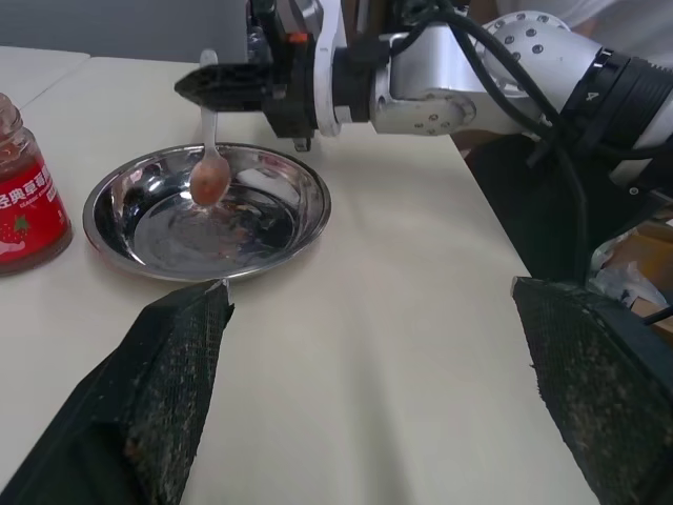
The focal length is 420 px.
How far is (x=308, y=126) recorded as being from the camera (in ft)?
0.903

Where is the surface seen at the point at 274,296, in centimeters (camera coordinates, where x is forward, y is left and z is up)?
(22.1, 3.2, -2.1)

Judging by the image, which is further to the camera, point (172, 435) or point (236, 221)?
point (236, 221)

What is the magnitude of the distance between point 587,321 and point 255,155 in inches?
9.64

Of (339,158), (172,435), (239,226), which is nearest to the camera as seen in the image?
(172,435)

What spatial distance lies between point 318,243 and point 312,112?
0.085 meters

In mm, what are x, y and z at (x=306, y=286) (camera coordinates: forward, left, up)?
(228, 15, -16)

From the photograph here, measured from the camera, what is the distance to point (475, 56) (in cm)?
21.4

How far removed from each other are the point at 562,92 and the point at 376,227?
131 mm

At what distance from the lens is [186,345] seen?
0.074 m

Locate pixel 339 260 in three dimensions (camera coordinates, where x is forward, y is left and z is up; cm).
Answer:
(24.7, -0.3, -0.2)

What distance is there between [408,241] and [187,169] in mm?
154

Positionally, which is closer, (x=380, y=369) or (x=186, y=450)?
(x=186, y=450)

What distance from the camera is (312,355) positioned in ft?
0.637

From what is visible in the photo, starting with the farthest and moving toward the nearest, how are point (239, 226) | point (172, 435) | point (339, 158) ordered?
point (339, 158), point (239, 226), point (172, 435)

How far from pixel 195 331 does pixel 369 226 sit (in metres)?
0.204

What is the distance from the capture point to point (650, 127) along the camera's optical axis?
0.214m

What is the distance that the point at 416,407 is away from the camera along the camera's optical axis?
0.178 meters

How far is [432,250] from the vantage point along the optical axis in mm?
260

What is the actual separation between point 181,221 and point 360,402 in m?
0.154

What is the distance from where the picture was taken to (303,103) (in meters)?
0.259

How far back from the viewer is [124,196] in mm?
247

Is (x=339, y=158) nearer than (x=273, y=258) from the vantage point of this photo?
No
